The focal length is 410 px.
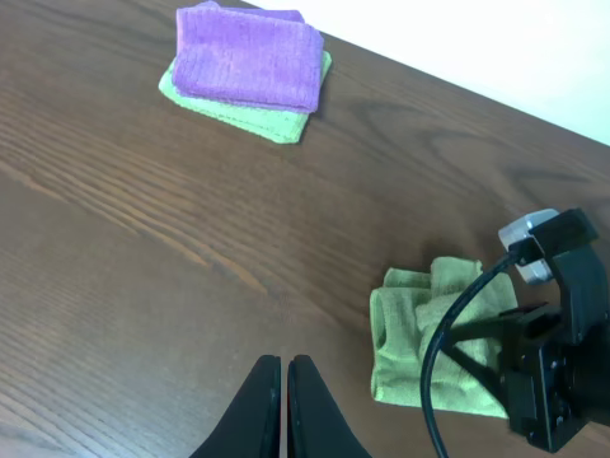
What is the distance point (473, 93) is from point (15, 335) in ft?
1.864

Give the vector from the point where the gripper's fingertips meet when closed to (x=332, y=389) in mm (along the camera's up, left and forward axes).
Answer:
(-106, -29, 266)

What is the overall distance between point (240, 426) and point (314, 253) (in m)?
0.350

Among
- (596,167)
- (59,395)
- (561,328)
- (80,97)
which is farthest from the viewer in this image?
(596,167)

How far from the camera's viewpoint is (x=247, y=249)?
40.2 centimetres

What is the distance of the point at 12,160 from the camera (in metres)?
0.404

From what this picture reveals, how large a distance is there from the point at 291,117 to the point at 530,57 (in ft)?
1.018

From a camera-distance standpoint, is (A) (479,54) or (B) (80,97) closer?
(B) (80,97)

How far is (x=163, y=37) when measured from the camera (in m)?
0.502

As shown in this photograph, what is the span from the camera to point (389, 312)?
0.365 meters

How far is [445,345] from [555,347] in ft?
0.275

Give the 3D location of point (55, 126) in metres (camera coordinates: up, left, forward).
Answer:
(0.110, 0.269, 0.428)

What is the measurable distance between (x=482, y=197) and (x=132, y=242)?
374 millimetres

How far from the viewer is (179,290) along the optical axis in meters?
0.376

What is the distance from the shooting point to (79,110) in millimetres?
440

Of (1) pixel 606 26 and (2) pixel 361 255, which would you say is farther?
(1) pixel 606 26

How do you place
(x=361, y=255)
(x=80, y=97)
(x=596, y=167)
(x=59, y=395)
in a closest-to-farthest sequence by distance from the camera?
(x=59, y=395) → (x=361, y=255) → (x=80, y=97) → (x=596, y=167)

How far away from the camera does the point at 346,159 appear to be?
46.4cm

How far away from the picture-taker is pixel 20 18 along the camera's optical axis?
0.482 metres

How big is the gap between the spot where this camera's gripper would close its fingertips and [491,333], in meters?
0.225

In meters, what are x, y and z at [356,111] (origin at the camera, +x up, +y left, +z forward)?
(0.140, -0.061, 0.496)

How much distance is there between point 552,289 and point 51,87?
0.582 metres

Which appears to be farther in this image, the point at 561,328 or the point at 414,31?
the point at 414,31

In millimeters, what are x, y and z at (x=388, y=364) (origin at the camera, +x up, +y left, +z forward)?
(-113, -69, 349)

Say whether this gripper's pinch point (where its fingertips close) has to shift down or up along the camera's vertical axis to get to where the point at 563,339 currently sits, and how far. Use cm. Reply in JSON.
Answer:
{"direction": "down", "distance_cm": 3.1}

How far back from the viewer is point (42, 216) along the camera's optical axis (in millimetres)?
384

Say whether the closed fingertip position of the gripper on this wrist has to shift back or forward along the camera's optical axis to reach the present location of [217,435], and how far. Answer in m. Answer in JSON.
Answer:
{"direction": "back", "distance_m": 0.036}
